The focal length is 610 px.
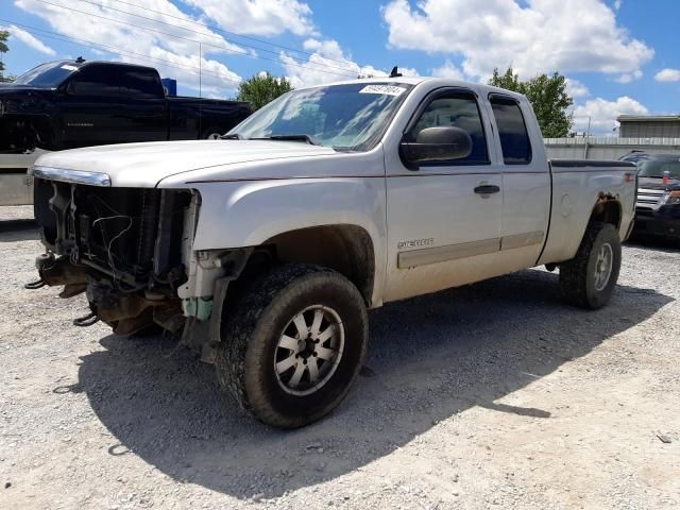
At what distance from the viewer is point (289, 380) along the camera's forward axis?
3266mm

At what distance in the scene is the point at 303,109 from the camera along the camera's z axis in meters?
4.39

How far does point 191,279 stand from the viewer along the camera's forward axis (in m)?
2.88

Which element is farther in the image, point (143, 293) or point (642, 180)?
point (642, 180)

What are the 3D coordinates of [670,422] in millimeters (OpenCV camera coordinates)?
(1951, 986, 3566)

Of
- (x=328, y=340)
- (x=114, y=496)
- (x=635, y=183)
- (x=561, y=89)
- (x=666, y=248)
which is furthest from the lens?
(x=561, y=89)

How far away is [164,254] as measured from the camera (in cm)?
291

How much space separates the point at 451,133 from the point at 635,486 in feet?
6.84

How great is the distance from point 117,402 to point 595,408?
114 inches

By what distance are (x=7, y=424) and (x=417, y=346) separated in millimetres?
2789

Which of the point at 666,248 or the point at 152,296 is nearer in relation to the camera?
the point at 152,296

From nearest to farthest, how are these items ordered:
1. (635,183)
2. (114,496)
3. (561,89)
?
(114,496) < (635,183) < (561,89)

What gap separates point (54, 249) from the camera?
3.70 meters

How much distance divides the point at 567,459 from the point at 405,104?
89.9 inches

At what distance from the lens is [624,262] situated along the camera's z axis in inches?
338

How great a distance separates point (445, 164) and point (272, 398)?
6.41 ft

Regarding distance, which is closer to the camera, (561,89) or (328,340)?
(328,340)

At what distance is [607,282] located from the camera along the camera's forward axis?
241 inches

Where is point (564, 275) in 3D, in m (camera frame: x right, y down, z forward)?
(2.18, 0.20, 5.86)

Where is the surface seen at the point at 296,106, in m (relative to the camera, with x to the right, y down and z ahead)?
(-0.32, -1.10, 4.50)

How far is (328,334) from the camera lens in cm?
340

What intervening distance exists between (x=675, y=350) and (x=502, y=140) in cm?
219

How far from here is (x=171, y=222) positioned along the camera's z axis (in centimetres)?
290
